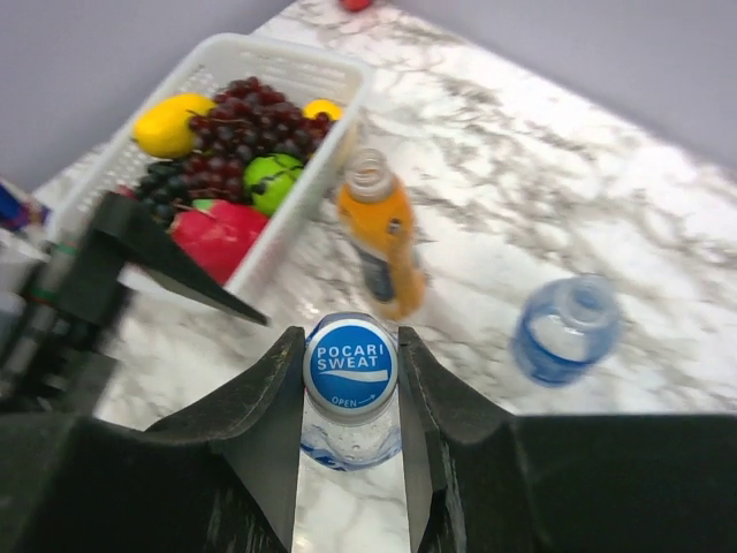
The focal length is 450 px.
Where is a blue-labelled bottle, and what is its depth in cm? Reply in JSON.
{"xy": [351, 362], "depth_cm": 13.3}
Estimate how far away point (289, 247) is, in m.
0.55
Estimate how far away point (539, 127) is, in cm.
57.5
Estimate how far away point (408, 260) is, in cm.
39.8
